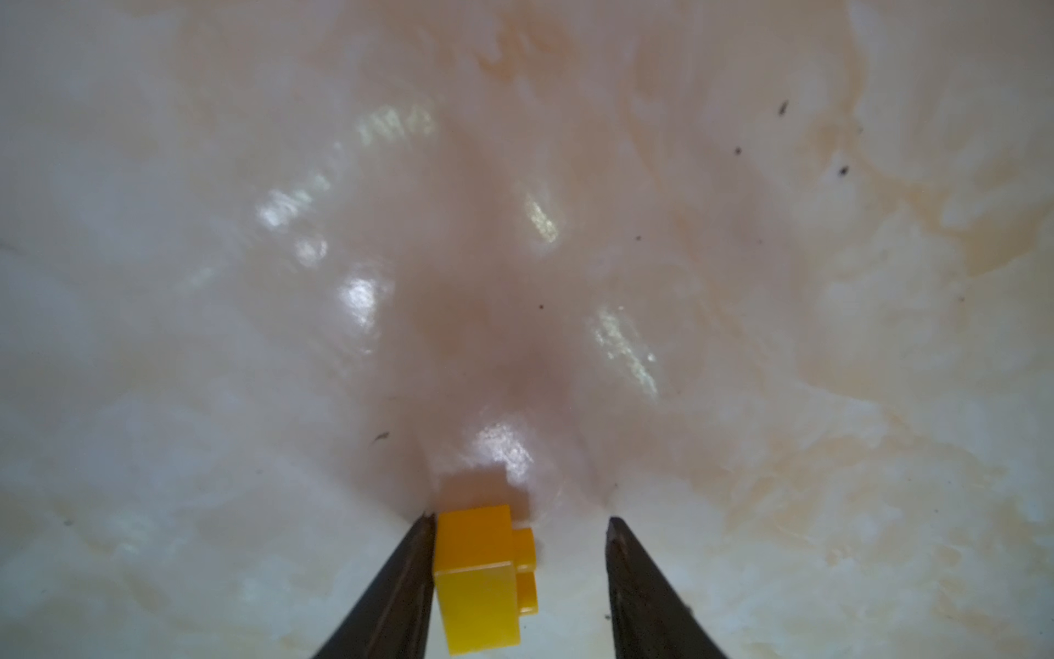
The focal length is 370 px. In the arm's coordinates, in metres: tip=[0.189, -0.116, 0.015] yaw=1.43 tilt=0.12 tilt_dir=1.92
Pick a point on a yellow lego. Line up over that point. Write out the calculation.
Yellow lego: at (485, 554)
Going straight down, the gripper lands at: (516, 535)
Error right in the image ≈ -0.008 m
Error up in the image ≈ 0.002 m
Image right, in the arm's axes = (cos(yaw), sin(yaw)) = (cos(1.43), sin(1.43)) = (0.140, 0.990)
Image up, in the arm's axes = (-sin(yaw), cos(yaw)) = (-0.990, 0.140)
Move = error right × image right + error up × image up = -0.008 × (0.140, 0.990) + 0.002 × (-0.990, 0.140) = (-0.003, -0.008) m
New position = tip + move = (0.189, -0.116) + (-0.003, -0.008) = (0.186, -0.124) m
Length of the move = √((-0.003)² + (-0.008)²) = 0.009 m
Lined up to begin with (within 0.02 m)? 0.009 < 0.02, so yes
